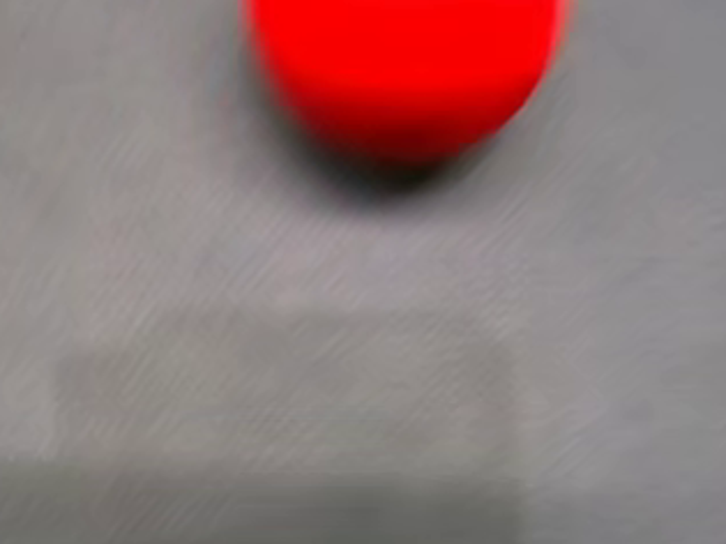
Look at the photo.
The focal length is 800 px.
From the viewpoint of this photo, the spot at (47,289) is 11.6 centimetres away.
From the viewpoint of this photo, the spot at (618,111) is 13.6 centimetres away.
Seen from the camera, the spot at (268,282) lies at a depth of 12.0 centimetres.
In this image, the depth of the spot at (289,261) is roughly 12.1 centimetres.
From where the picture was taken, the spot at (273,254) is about 12.1 centimetres away.
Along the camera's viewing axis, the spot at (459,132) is 10.8 centimetres out.
